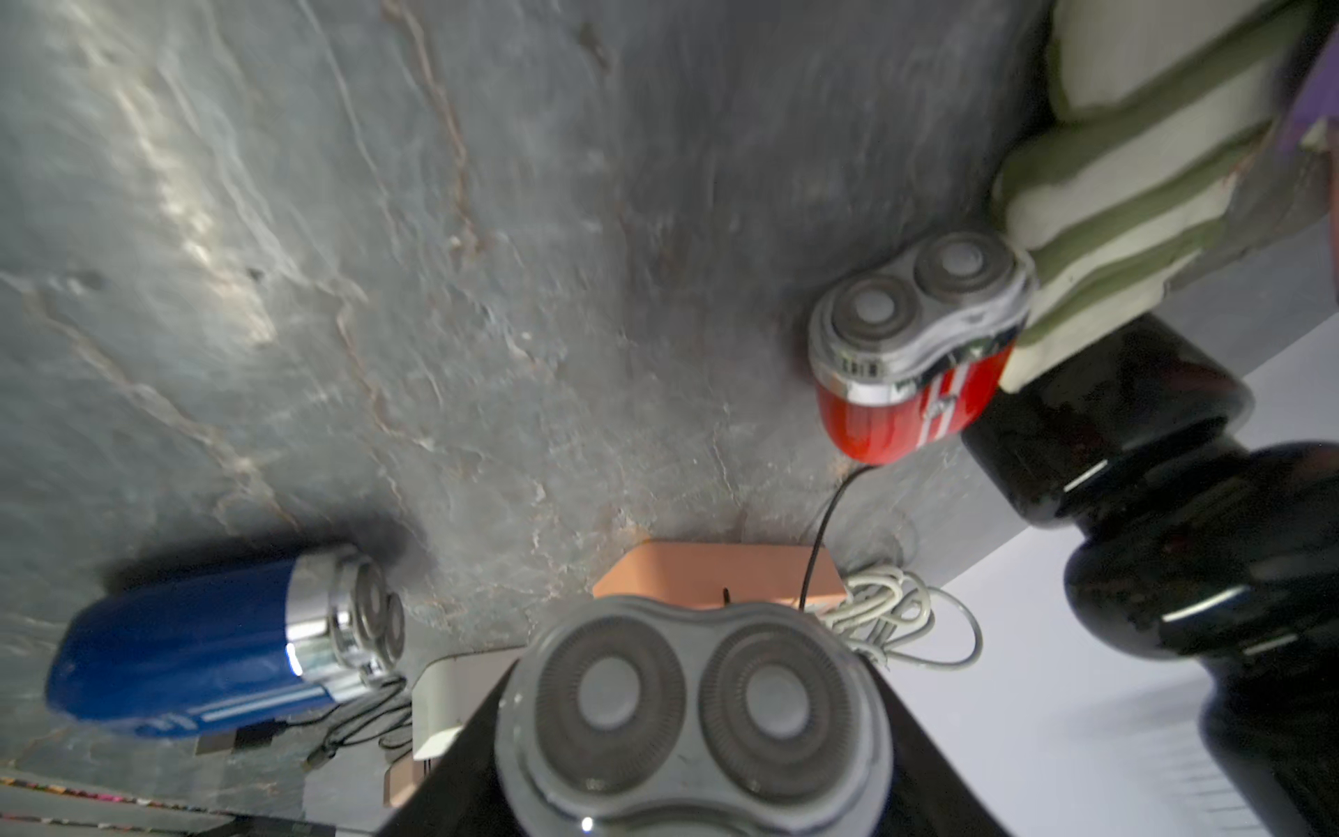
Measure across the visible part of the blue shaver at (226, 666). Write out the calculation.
True size ~ 4.3 cm
Edges: (207, 575), (240, 727)
Size in pixels = sqrt((240 - 207)**2 + (727 - 575)**2) = 156 px
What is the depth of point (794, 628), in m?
0.066
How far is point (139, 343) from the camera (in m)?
0.085
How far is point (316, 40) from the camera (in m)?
0.064
